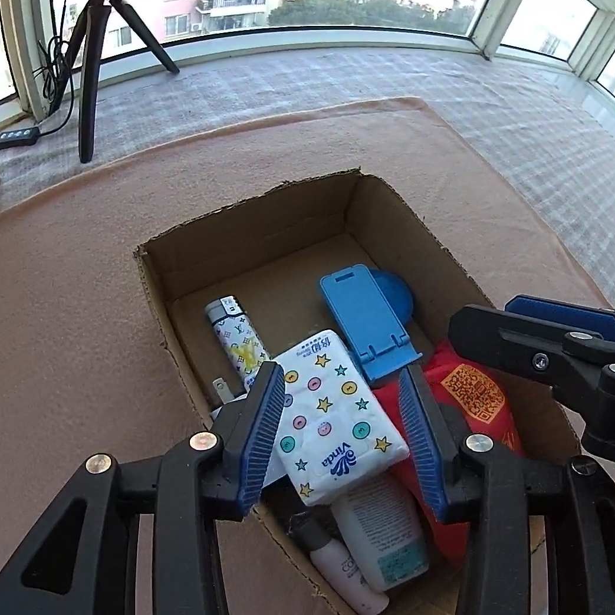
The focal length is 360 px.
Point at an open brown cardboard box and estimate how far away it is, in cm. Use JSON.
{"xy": [246, 252], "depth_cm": 23.7}
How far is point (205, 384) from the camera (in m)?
0.203
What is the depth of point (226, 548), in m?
0.157
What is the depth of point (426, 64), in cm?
56.9
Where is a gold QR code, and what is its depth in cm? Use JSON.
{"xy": [476, 400], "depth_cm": 17.8}
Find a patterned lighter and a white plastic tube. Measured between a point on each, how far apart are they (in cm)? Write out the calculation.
Patterned lighter: at (237, 335), depth ≈ 21.1 cm
White plastic tube: at (387, 535), depth ≈ 15.0 cm
Offset in the image plane ≈ 12.9 cm
Depth offset = 21.1 - 15.0 = 6.1 cm
Distance = √(offset in the image plane² + depth offset²) = √(12.9² + 6.1²) = 14.3 cm
